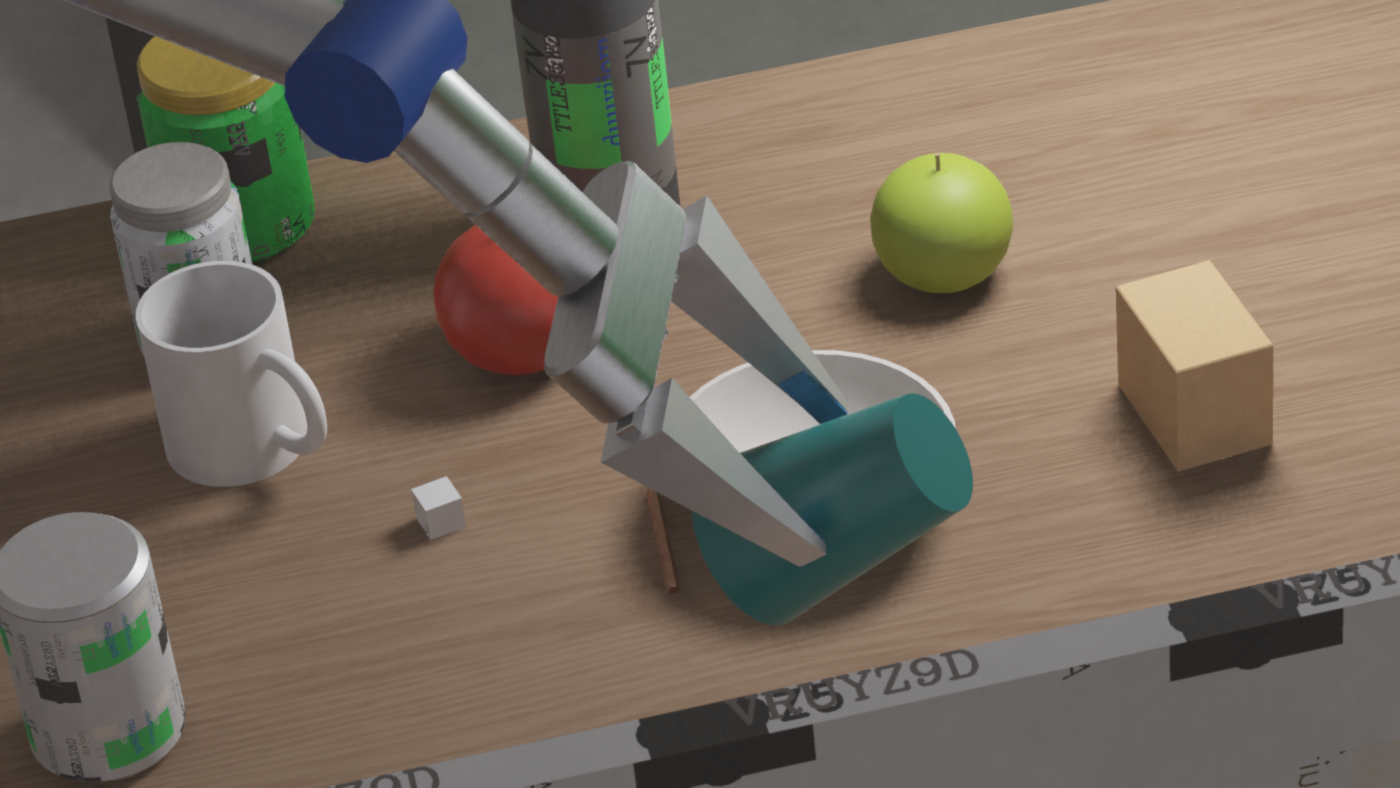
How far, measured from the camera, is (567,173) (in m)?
2.10

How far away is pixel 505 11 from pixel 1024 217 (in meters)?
1.81

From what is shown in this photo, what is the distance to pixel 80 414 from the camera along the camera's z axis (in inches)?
82.02

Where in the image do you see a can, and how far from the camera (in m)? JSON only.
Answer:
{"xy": [89, 647], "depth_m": 1.811}

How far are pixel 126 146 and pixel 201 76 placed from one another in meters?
1.69

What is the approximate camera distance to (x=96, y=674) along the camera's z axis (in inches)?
71.70

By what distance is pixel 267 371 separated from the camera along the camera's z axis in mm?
1996

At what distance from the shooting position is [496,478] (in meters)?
2.01

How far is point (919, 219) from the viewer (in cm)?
205.6

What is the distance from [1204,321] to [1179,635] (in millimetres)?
626

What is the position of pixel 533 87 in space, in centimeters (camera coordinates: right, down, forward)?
(-8.6, -15.9, 208.2)

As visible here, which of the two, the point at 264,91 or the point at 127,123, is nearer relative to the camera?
the point at 264,91

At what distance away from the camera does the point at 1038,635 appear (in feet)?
4.46

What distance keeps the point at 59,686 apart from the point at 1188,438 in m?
0.56

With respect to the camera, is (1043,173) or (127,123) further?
(127,123)

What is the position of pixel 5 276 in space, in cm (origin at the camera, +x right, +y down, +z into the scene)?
(-37.8, -6.4, 218.2)

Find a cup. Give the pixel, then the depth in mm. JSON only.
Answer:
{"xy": [846, 500], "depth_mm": 1734}

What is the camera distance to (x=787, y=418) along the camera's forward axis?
2.01 m

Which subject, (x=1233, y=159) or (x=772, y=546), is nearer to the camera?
(x=772, y=546)
